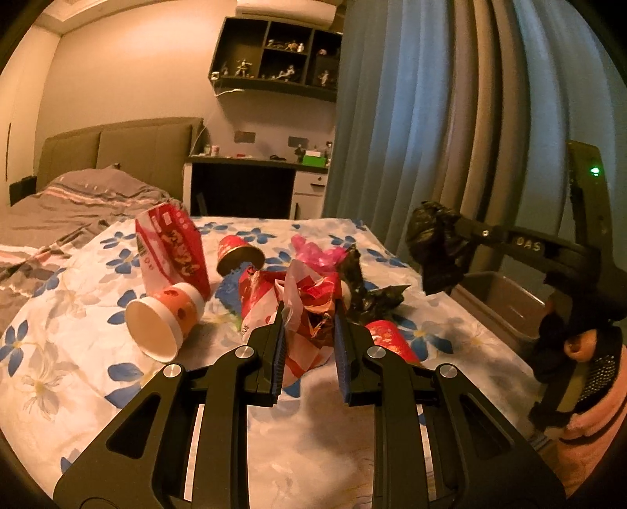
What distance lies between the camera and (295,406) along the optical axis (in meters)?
0.190

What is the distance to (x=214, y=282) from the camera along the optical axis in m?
0.369

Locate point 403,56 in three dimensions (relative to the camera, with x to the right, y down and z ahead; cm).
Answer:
(39.2, -81.8, 70.6)

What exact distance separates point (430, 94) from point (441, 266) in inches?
27.86

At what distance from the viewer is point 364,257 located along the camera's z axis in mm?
575

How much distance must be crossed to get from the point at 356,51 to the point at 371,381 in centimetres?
168.1

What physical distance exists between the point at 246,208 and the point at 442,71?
4.914ft

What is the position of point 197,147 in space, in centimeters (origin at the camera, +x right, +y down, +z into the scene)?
(-88.5, -80.0, 159.8)

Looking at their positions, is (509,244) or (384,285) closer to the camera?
(509,244)

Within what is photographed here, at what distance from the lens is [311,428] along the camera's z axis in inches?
6.65

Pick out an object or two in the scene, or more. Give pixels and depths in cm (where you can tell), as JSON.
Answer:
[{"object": "black bag", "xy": [435, 251], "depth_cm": 21.7}, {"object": "bin", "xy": [506, 302], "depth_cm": 45.5}, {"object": "red snack bag", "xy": [173, 243], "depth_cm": 29.9}, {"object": "pink bag", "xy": [318, 251], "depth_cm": 36.1}, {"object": "paper cup", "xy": [161, 325], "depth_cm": 18.9}, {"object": "flowered bedspread", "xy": [78, 360]}]

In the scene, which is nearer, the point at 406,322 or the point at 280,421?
the point at 280,421

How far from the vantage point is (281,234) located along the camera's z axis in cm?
63.8

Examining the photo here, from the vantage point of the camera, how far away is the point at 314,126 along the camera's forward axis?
1932 mm

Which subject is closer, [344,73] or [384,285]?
[384,285]

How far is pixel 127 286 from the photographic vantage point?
0.301 metres

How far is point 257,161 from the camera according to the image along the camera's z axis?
142.2 centimetres

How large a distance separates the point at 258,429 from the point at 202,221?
60.8 cm
